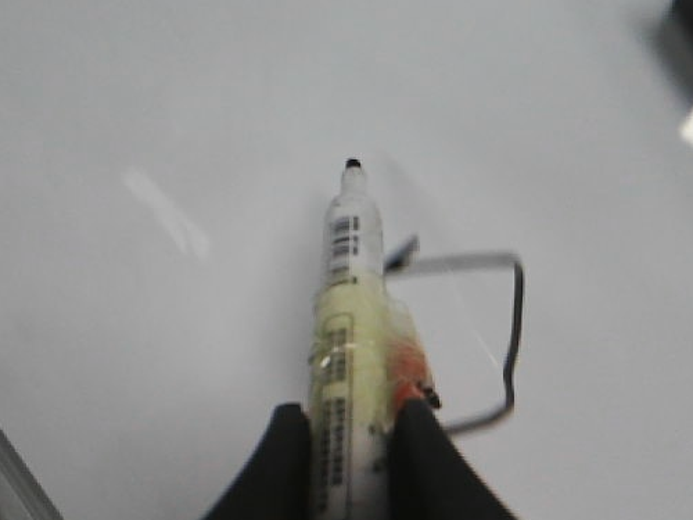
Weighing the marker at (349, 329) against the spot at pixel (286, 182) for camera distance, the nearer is the marker at (349, 329).
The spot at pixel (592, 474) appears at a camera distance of 23 cm.
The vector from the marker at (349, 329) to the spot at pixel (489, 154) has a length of 14 cm.
